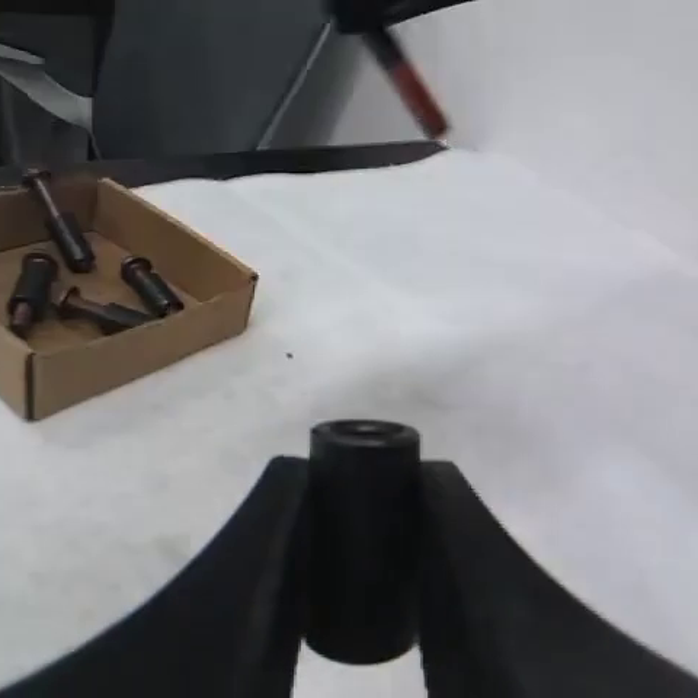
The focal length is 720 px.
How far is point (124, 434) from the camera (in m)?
0.35
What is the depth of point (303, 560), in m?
0.10
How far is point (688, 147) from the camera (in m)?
0.72
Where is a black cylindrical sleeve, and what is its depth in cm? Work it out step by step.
Location: (362, 538)
Opposite edges: (364, 420), (364, 663)
Size in pixels = 663 − 420 = 243 px
Physical size ≈ 3.5 cm
Depth = focal length × physical size / size in pixels = 720 × 3.5 / 243 = 10.4 cm
